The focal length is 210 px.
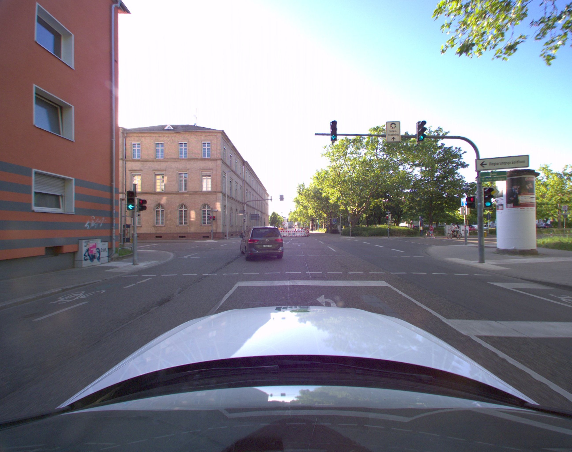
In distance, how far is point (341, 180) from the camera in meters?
29.6

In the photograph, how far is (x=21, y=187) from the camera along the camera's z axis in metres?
6.64

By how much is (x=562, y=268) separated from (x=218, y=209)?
27010mm

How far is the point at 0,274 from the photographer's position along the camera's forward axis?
247 inches

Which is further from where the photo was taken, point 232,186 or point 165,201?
point 232,186

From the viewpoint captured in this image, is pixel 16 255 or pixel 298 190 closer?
pixel 16 255

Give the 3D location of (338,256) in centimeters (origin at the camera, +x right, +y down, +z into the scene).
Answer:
(247, 158, 1087)

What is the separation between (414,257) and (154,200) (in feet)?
94.6

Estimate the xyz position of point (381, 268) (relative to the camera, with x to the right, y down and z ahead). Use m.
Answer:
(3.29, 1.56, 7.68)

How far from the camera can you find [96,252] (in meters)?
8.98

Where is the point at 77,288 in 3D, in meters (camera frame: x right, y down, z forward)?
(-5.91, 1.74, 5.94)

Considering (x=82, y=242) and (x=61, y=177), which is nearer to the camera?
(x=61, y=177)

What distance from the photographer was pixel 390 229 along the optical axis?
30842mm

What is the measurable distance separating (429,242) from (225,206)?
23.8 metres

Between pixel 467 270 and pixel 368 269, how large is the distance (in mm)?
3455

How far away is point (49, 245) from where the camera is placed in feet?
24.2

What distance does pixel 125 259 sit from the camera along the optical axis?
34.7 feet

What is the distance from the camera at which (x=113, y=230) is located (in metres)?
9.88

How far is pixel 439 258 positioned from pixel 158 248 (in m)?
18.9

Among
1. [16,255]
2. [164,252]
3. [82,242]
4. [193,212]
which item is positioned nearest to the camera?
[16,255]

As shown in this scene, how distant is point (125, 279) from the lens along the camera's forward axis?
6857 millimetres

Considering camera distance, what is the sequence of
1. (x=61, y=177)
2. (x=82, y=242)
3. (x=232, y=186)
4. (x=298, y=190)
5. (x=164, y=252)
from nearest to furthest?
(x=61, y=177)
(x=82, y=242)
(x=164, y=252)
(x=232, y=186)
(x=298, y=190)

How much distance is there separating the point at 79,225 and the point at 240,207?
2888cm
